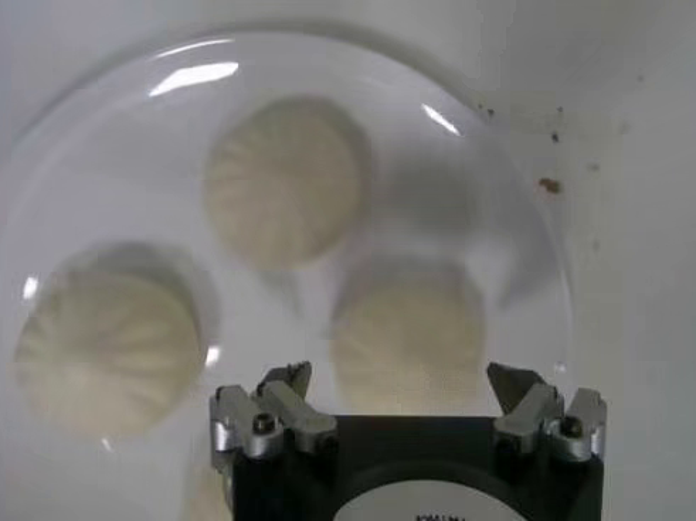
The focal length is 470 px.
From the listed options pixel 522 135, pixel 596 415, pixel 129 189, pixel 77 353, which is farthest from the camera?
pixel 522 135

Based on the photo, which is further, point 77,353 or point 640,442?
point 640,442

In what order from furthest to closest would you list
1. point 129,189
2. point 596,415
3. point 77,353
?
point 129,189, point 77,353, point 596,415

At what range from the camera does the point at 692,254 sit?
28.6 cm

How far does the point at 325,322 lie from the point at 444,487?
0.467ft

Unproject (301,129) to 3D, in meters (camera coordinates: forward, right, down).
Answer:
(0.254, -0.024, -0.070)

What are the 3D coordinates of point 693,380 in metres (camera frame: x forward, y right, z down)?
(0.285, 0.223, 0.077)

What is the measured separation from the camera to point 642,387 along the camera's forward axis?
28.2 centimetres

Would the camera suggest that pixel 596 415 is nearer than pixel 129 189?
Yes

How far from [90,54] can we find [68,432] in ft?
0.631

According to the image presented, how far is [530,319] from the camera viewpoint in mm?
265

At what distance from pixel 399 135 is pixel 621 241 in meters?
0.157

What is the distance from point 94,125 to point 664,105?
33.0cm

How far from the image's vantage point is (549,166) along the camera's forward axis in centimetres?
27.9

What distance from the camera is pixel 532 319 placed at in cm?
26.5

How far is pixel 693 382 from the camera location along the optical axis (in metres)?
0.285

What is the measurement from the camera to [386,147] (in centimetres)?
25.7

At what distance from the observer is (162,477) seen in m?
0.253

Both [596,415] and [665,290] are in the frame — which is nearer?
[596,415]

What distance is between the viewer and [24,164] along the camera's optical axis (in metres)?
0.230

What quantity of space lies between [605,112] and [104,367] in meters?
0.310

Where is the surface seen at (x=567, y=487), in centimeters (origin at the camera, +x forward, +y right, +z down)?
(13.5, 6.6, 6.8)

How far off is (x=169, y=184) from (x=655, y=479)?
0.341m
